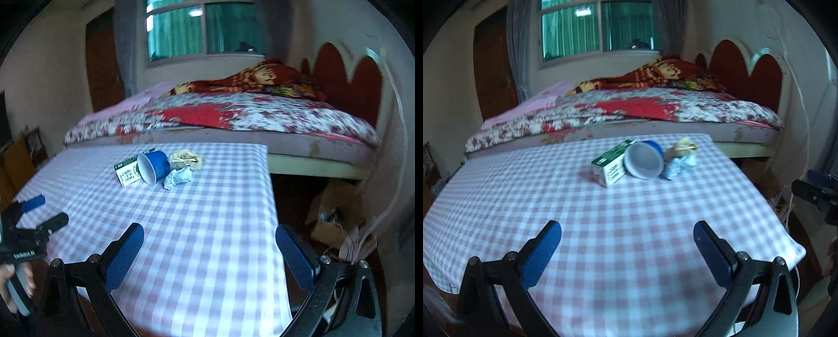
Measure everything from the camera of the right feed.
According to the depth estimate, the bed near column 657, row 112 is 57.2 cm from the camera.
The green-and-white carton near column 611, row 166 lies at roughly 31.6 cm from the camera.
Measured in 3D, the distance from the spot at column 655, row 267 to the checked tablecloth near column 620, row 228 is 8.7 cm.
